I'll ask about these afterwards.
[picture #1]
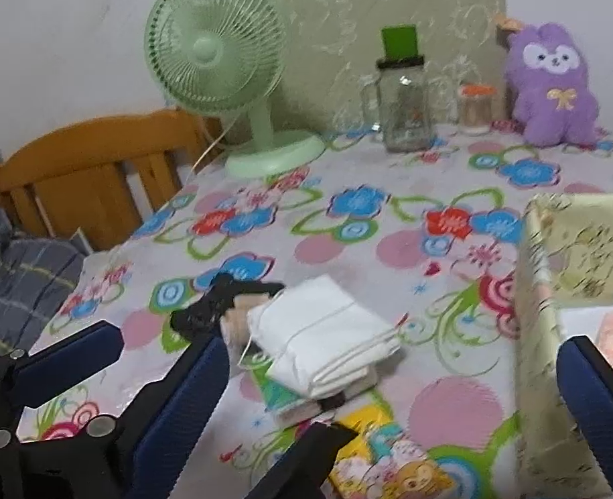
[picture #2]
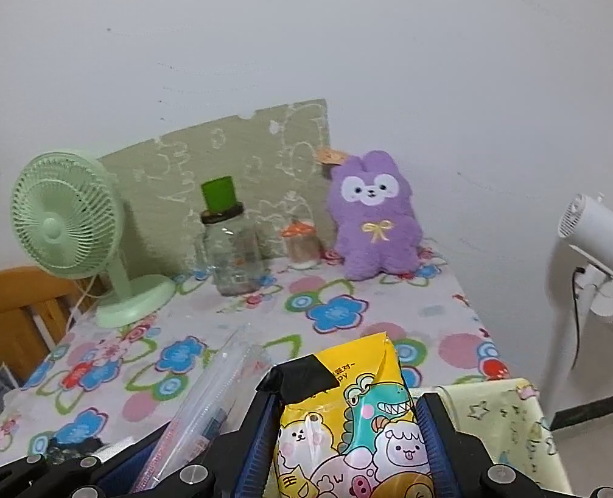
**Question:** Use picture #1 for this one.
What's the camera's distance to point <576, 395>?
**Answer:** 8.5 cm

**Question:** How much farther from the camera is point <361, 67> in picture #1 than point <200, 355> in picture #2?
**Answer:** 20.7 cm

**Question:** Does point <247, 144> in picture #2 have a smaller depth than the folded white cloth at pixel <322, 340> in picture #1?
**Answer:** nope

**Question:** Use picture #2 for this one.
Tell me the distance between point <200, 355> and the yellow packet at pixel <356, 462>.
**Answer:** 41.7 cm

